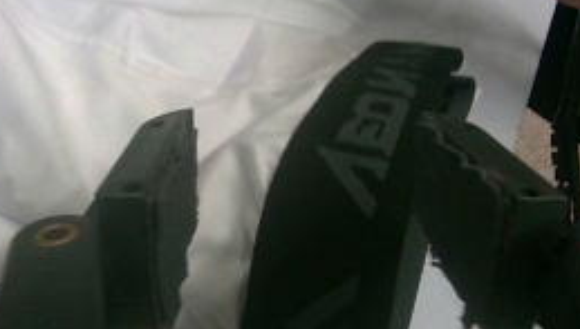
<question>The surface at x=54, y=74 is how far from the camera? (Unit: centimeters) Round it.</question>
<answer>The depth is 15 cm.</answer>
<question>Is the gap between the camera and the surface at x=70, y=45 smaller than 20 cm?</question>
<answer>Yes.</answer>
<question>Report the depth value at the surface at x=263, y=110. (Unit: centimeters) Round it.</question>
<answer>Somewhere near 18 cm.</answer>
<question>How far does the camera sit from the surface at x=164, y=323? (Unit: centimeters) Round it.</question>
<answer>Its depth is about 8 cm.</answer>
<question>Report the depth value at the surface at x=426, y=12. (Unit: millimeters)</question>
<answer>290 mm.</answer>
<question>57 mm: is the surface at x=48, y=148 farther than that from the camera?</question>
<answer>Yes.</answer>
